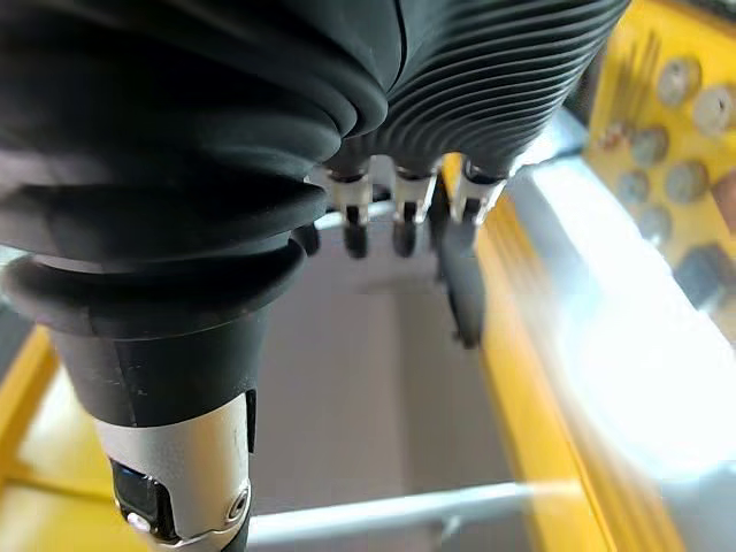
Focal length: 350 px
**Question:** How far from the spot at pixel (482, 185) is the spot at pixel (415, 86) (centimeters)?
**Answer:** They're about 8 centimeters apart.

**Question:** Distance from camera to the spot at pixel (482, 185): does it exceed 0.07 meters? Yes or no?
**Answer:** yes

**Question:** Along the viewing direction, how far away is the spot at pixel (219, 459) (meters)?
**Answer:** It's 0.08 meters away.

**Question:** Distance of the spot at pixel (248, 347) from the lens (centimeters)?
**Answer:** I'd estimate 8 centimeters.

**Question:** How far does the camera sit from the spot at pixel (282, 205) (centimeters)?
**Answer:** 6 centimeters, roughly.

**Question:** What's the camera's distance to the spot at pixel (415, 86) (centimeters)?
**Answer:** Depth: 8 centimeters.

